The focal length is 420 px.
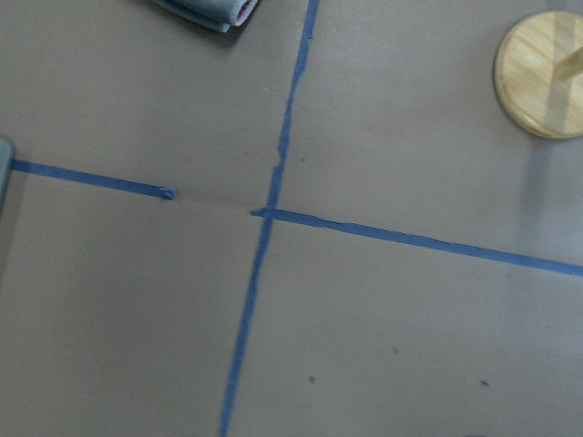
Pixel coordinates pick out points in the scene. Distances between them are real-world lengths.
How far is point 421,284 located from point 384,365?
0.08m

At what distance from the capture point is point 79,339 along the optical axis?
379 millimetres

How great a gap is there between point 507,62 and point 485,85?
0.03 metres

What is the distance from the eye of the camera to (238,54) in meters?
0.41

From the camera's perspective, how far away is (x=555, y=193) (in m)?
0.43

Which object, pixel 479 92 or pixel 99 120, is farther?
pixel 479 92

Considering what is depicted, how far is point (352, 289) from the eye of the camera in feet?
1.32

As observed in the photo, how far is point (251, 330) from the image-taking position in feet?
1.28

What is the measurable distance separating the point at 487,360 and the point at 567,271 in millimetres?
121

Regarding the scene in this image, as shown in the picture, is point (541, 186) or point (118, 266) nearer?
point (118, 266)

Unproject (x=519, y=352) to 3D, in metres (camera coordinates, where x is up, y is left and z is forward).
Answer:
(-0.132, -0.221, 0.409)

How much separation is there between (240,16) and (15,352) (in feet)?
1.21

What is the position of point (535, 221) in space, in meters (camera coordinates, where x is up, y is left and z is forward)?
(-0.005, -0.243, 0.422)

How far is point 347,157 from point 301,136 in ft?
0.16

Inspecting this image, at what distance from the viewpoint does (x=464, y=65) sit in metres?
0.43

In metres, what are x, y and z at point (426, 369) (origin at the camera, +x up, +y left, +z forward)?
(-0.145, -0.128, 0.401)

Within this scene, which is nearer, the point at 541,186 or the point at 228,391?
the point at 228,391

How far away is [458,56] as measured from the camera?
430 mm

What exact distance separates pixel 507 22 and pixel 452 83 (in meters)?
0.09

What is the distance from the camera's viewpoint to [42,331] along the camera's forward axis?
1.235ft

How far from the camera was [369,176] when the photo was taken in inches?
16.23
